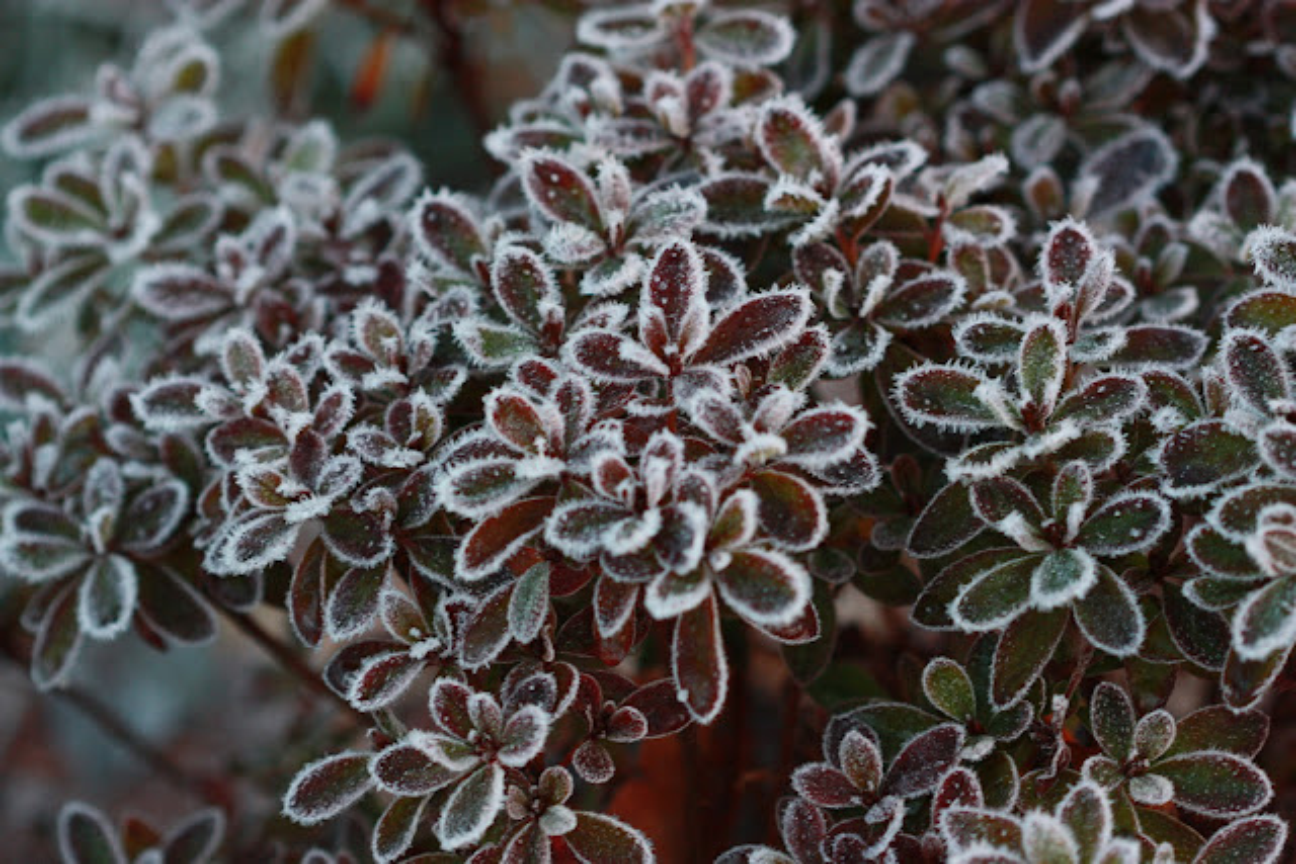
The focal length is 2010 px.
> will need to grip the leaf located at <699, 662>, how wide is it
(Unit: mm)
~8 mm
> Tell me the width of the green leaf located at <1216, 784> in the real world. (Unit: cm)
~0.9 cm
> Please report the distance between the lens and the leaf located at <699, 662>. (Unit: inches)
~11.5 in
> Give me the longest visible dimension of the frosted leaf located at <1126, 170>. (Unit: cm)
~2.2 cm
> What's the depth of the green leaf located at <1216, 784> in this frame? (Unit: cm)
~30.3 cm
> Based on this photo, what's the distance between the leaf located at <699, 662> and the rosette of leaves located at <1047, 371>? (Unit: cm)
~6.9 cm
